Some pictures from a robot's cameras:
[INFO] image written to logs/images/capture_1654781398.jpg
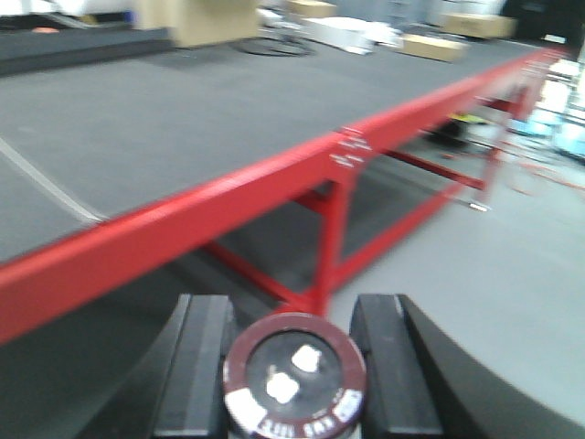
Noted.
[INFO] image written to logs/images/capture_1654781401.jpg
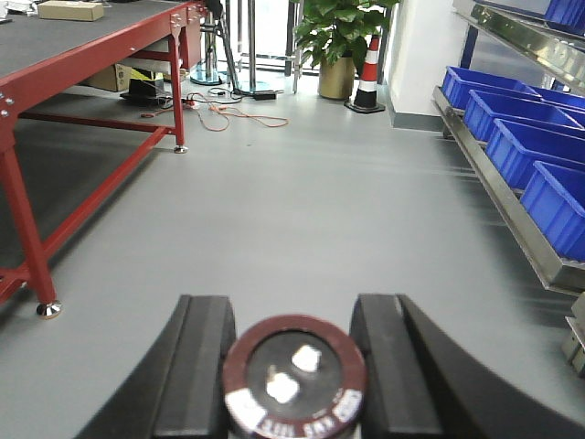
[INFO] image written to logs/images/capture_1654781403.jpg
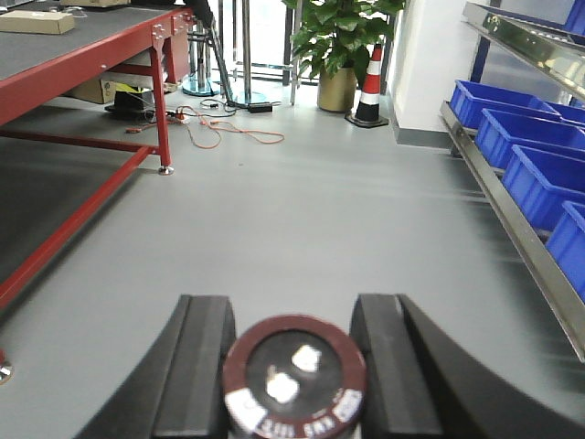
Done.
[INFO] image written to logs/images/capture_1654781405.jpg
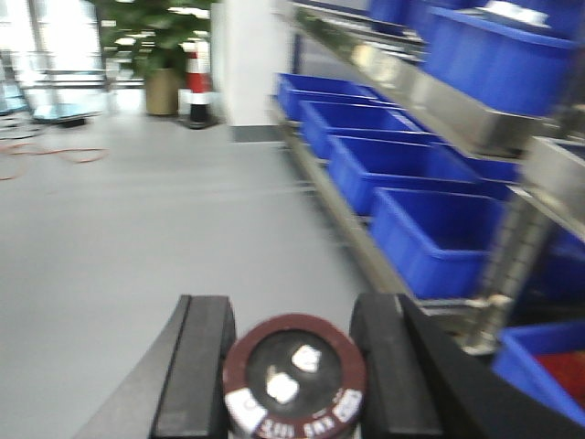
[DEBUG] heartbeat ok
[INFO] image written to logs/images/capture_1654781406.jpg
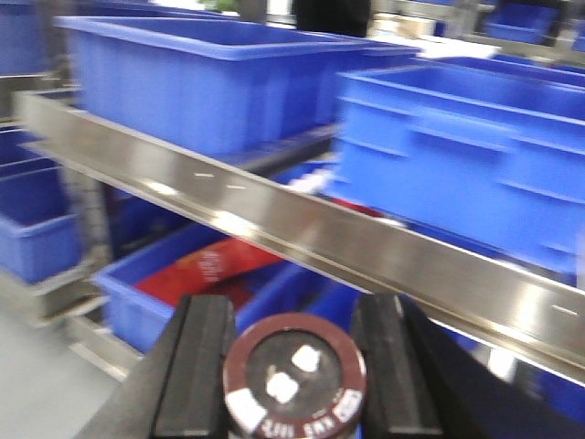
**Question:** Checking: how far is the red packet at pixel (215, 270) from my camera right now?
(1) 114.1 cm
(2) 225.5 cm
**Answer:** 1

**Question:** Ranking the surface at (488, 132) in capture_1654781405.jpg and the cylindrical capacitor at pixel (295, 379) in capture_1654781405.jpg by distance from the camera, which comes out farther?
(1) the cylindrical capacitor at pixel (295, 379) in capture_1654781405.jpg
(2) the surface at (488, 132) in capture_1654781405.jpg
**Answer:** 2

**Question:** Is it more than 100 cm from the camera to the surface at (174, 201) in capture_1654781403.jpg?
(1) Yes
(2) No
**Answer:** 1

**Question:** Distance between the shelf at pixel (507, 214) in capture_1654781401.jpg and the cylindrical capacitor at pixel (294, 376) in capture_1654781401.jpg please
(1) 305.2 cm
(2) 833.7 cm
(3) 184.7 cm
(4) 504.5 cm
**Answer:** 3

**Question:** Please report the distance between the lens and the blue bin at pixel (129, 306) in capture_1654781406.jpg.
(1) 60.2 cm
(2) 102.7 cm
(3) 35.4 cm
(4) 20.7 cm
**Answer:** 2

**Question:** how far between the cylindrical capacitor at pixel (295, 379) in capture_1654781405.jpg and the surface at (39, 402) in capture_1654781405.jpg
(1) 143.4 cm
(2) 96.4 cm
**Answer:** 1

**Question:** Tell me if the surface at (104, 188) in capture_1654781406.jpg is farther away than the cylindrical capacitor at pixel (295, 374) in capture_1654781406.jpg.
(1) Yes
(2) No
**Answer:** 1

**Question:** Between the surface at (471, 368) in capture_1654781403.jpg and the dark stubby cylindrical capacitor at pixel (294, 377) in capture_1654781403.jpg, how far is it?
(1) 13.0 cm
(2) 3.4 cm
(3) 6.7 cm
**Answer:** 2

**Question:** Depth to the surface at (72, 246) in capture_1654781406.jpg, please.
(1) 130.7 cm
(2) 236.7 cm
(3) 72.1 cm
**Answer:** 1

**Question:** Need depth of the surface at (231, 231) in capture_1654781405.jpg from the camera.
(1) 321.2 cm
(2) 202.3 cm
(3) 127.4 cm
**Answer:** 2

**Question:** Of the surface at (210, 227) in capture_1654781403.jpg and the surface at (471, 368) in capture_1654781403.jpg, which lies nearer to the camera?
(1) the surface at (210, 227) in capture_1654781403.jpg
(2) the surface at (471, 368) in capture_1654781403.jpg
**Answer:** 2

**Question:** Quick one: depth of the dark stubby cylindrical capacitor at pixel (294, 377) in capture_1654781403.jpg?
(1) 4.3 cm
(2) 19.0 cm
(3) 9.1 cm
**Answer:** 3

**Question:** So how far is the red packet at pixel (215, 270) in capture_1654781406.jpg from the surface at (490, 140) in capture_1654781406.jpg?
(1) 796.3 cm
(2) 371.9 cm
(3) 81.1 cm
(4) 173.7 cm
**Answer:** 3

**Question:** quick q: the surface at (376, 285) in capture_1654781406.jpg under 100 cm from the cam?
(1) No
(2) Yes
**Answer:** 2

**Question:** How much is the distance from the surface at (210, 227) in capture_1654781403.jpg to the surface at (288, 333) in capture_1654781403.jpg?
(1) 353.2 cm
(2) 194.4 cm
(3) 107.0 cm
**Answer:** 2

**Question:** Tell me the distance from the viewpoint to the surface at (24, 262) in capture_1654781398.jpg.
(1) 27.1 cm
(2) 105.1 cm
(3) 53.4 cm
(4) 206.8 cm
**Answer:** 3

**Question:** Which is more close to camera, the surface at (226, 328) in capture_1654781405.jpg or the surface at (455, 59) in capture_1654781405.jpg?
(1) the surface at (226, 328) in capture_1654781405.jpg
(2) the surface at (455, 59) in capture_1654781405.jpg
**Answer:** 1

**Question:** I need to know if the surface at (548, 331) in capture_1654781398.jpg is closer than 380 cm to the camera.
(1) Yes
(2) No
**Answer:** 1

